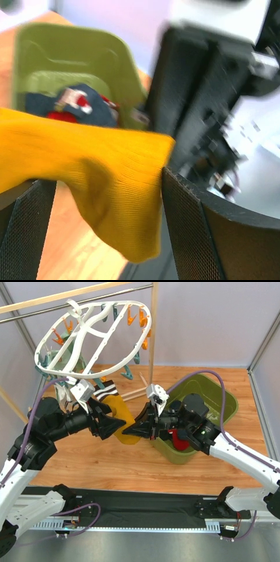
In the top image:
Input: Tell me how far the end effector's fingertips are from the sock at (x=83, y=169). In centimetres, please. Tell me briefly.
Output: From the fingertips, the distance to the sock at (x=83, y=169) comes to 2.9 centimeters.
